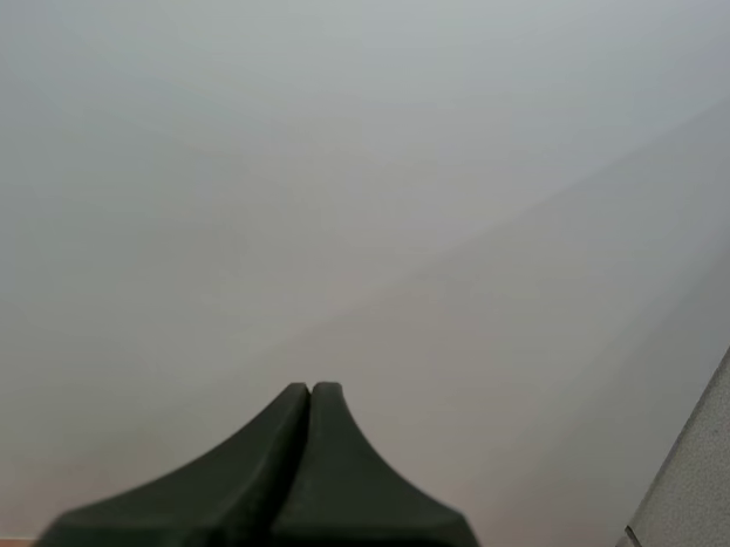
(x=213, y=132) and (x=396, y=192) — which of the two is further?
(x=396, y=192)

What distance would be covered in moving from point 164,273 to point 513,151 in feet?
0.973

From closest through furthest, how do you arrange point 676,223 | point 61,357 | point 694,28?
point 694,28 < point 676,223 < point 61,357

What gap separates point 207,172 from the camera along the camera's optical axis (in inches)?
13.37

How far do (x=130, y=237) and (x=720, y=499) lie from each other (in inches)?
23.99

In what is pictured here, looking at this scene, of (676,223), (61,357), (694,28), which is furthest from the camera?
(61,357)

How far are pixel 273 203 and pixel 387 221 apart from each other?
0.091 m

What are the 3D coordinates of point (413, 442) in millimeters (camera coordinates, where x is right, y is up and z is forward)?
(51, -181, 482)

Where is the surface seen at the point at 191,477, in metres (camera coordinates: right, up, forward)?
(-0.025, -0.029, 0.065)

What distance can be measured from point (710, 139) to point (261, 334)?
1.309 ft

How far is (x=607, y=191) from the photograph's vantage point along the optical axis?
1.194ft

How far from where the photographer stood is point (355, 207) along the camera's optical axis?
1.177 feet

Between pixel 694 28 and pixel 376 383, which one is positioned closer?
pixel 694 28

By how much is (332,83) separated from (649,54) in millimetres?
225

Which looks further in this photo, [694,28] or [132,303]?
[132,303]

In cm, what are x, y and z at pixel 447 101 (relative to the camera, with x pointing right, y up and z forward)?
(5.9, 12.3, 32.5)

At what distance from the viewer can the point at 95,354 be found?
411 mm

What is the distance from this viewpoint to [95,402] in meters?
0.438

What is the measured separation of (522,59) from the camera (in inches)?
12.42

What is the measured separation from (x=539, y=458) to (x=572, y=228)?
0.910ft

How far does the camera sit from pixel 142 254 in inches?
14.49

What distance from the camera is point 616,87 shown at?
32.8 cm

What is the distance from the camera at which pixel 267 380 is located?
0.434m
